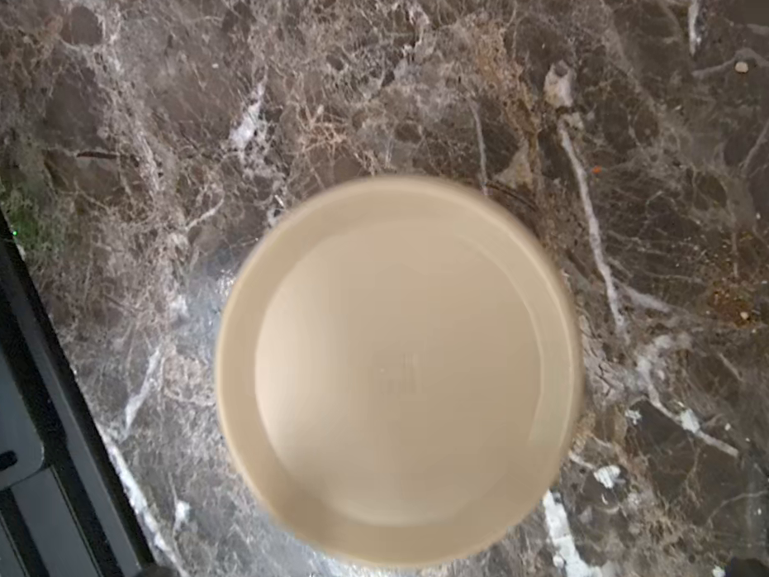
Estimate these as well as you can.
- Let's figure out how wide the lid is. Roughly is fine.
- approx. 79 mm
